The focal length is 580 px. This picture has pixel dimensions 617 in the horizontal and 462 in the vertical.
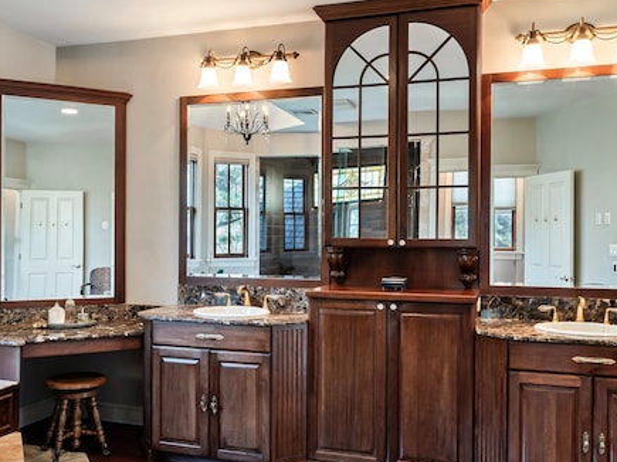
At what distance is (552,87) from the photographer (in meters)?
3.22

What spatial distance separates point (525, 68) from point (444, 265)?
1.19m

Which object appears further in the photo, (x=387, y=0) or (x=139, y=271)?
(x=139, y=271)

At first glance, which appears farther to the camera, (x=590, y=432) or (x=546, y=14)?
(x=546, y=14)

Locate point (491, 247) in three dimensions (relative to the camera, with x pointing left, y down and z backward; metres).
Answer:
(-1.03, 0.09, -3.29)

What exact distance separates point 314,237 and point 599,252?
1.60 meters

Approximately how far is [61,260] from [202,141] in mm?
1207

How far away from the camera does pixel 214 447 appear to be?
3276 mm

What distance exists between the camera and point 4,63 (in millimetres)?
3729

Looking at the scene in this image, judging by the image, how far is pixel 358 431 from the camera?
3.12 m

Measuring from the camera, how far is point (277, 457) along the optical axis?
316 cm

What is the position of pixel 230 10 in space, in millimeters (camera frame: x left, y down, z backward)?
(471, -1332, -3505)

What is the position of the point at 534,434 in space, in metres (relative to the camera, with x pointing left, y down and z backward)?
(-1.07, 0.96, -2.76)

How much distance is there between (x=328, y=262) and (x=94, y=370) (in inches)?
75.2

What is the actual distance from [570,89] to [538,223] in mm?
752

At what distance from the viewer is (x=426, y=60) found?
10.7ft

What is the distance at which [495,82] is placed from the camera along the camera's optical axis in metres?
3.29

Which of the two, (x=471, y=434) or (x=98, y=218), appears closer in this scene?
(x=471, y=434)

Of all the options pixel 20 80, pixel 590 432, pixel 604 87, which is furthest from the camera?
pixel 20 80

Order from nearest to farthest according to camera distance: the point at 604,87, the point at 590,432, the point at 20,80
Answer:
the point at 590,432 → the point at 604,87 → the point at 20,80

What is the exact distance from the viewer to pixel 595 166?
10.4ft

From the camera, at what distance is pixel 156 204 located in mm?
3946

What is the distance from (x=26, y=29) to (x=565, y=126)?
11.1 ft
